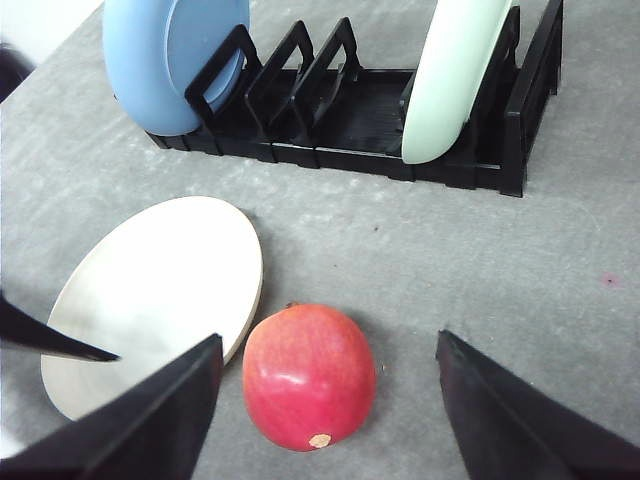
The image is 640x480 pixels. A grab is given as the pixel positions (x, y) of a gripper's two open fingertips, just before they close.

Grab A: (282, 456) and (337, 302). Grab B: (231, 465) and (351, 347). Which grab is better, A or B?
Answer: A

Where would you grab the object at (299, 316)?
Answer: [[260, 446], [357, 311]]

